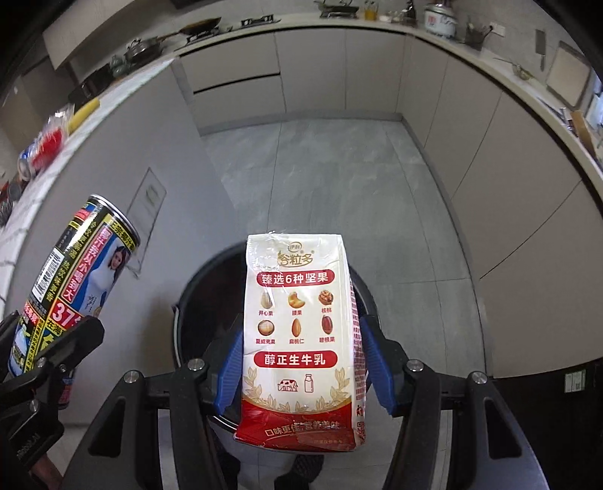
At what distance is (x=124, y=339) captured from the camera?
274 mm

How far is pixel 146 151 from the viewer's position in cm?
32.6

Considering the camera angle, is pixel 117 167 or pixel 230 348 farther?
pixel 117 167

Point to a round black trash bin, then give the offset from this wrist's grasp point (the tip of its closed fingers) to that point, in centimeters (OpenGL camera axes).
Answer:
(204, 294), offset (-13.6, -1.0, -16.2)

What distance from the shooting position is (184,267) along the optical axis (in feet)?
1.621

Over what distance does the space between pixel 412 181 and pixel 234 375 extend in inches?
55.22

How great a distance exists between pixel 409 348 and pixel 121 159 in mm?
1047

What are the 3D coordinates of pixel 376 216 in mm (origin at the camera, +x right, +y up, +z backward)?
(360, 218, -1109)

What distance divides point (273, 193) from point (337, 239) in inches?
46.50

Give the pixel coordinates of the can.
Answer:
(72, 279)

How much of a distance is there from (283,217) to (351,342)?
108.7cm

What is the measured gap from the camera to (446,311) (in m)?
0.869

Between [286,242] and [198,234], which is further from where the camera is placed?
[198,234]

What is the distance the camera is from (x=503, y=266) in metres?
0.643

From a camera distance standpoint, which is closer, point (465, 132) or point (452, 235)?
point (465, 132)

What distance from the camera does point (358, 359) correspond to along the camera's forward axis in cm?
9.6

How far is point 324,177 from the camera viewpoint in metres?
1.253

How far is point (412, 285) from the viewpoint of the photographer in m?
0.938

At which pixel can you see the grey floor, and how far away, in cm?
[339, 181], 122.8 cm

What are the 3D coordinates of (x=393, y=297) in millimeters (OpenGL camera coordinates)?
(376, -155, -924)
